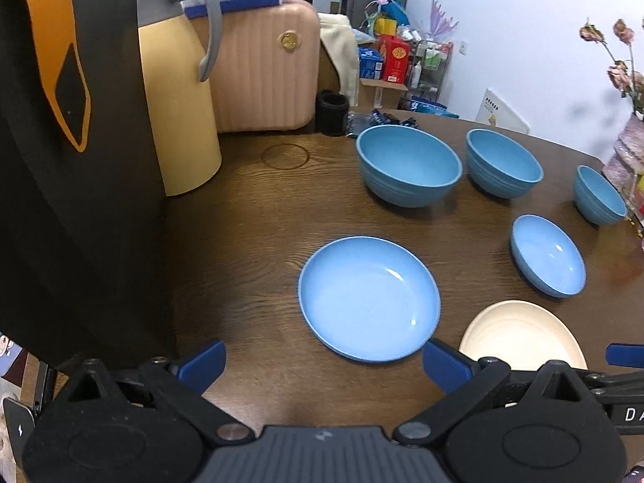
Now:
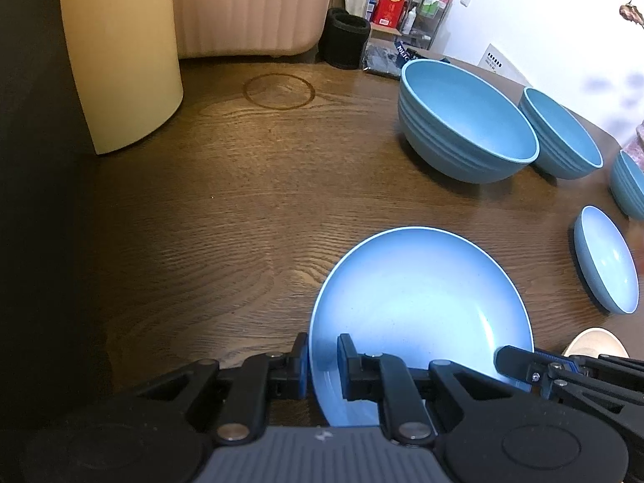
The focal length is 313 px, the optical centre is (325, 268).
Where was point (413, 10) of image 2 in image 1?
[418, 64]
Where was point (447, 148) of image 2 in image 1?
[383, 184]
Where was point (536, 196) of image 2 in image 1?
[479, 214]
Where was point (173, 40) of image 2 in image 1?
[212, 123]
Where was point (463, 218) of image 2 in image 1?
[403, 232]
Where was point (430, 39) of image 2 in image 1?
[437, 90]
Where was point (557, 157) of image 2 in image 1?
[494, 181]
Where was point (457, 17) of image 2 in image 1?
[457, 66]
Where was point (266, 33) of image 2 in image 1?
[275, 116]
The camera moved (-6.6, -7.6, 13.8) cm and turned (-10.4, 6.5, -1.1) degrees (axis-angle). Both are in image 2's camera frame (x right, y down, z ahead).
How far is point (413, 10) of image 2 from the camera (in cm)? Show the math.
In image 1: (418, 64)
Lens distortion: too large to triangulate
Estimated depth ≈ 136.2 cm
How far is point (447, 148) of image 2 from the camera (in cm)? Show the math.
In image 1: (383, 184)
Lens distortion: too large to triangulate
Estimated depth ≈ 22.7 cm
